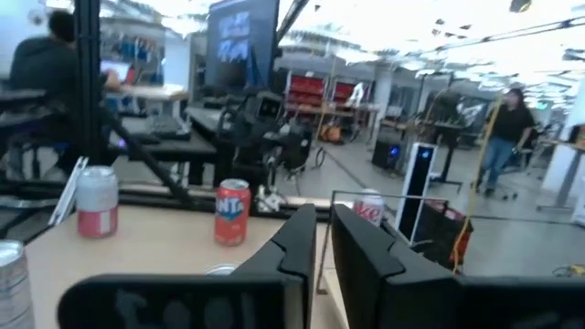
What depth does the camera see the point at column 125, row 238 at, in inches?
That's 22.4 inches.
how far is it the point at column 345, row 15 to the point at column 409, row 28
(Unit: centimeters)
That's roughly 98.5 centimeters.
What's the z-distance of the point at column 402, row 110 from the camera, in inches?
I'd estimate 187.7 inches.
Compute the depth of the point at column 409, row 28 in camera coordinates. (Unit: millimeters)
The point at column 409, row 28 sits about 4434 millimeters away.
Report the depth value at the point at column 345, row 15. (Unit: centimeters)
It's 442.1 centimeters away.
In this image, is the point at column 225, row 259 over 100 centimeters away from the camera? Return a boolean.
false
